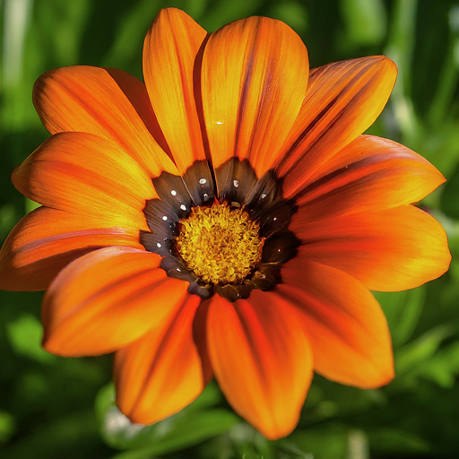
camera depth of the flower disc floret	141 millimetres
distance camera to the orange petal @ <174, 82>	125 millimetres
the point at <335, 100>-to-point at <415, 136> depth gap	51 millimetres
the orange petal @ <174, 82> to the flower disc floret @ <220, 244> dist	33 millimetres
